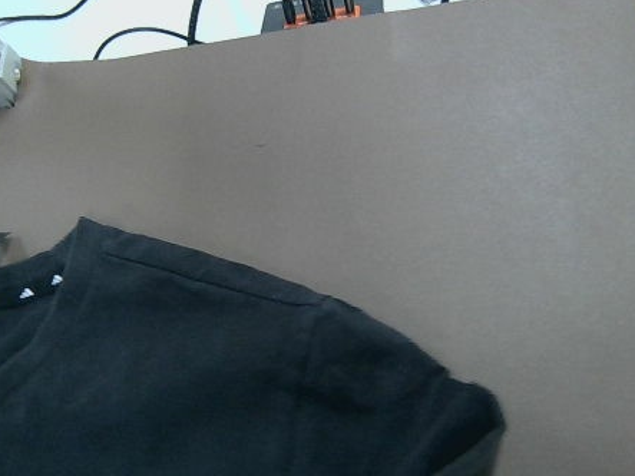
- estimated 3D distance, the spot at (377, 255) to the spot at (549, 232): 0.082 metres
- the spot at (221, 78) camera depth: 0.394 metres
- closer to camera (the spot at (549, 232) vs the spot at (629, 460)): The spot at (629, 460)
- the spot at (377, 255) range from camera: 0.330 metres
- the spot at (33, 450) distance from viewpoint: 0.317 metres
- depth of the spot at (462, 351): 0.302 metres
